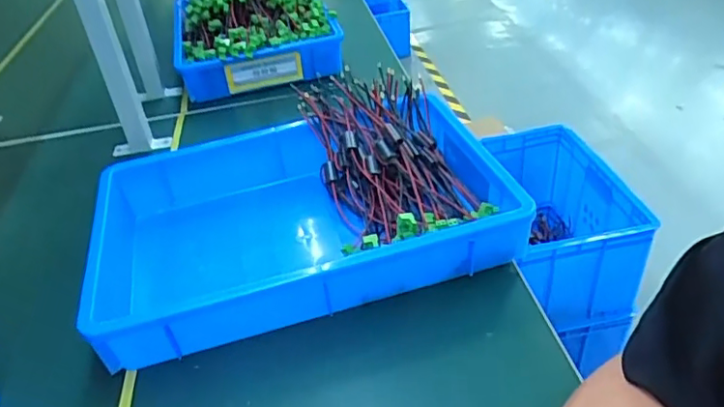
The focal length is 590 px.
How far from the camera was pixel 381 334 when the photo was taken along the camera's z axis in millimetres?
550

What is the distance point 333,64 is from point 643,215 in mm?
599

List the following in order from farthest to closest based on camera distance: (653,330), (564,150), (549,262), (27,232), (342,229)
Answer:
(564,150) > (549,262) > (27,232) > (342,229) > (653,330)

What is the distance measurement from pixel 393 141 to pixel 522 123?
5.858 feet

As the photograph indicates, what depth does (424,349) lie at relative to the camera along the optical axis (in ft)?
1.752

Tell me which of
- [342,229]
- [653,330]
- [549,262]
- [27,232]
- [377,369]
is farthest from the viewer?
[549,262]

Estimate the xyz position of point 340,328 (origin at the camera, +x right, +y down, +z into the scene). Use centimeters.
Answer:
(-2.0, 11.9, 55.8)

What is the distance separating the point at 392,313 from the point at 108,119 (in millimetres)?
551

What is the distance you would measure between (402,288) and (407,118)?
0.241 m

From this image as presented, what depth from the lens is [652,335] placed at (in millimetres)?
412

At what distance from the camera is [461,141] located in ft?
2.192

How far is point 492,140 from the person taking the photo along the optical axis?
1212mm

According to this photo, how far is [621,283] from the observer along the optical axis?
3.502 ft

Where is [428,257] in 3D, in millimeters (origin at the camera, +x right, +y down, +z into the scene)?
(62, 50, 544)

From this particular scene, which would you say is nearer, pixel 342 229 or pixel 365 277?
pixel 365 277

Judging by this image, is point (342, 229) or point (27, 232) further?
point (27, 232)

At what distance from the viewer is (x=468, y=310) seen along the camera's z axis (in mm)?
559

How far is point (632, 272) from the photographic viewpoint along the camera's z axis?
1.054m

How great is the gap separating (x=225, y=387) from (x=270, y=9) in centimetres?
59.1

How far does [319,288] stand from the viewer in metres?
0.531

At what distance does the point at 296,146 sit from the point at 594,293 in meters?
0.660

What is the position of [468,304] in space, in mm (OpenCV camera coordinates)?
(102, 96, 564)
